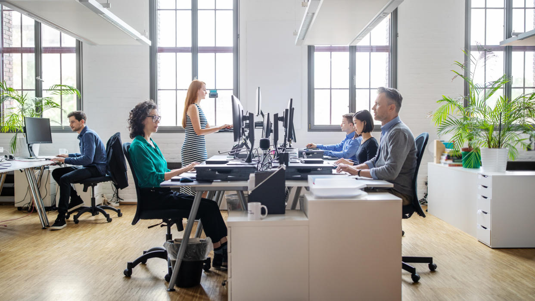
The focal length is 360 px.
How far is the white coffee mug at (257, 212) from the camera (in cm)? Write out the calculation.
Endpoints: (247, 210), (267, 210)
True span ≈ 10.8 cm
Span in the image = 267 - 247 = 20 px
Distance = focal length · true span / span in the image = 360 · 10.8 / 20 = 194.4 cm
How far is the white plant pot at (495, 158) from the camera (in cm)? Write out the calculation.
Endpoints: (481, 158), (508, 158)
True span ≈ 24.4 cm
Span in the image = 508 - 481 = 27 px
Distance = focal length · true span / span in the image = 360 · 24.4 / 27 = 325.3 cm
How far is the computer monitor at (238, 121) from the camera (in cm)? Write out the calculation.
Endpoints: (236, 97), (238, 142)
True span ≈ 33.5 cm
Span in the image = √((238 - 236)² + (142 - 97)²) = 45 px
Distance = focal length · true span / span in the image = 360 · 33.5 / 45 = 268.0 cm
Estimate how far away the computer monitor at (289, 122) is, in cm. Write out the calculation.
Endpoints: (289, 101), (290, 145)
True span ≈ 34.1 cm
Span in the image = √((290 - 289)² + (145 - 101)²) = 44 px
Distance = focal length · true span / span in the image = 360 · 34.1 / 44 = 279.0 cm
